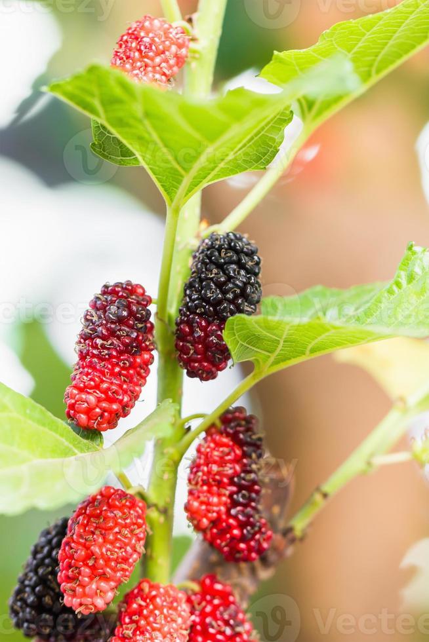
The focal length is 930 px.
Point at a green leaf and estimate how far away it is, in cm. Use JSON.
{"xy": [177, 130], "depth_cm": 14.3}
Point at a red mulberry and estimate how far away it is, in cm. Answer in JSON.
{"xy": [111, 357], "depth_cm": 16.5}
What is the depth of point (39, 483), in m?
0.139
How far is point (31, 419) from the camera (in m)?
0.150
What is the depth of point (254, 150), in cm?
16.0
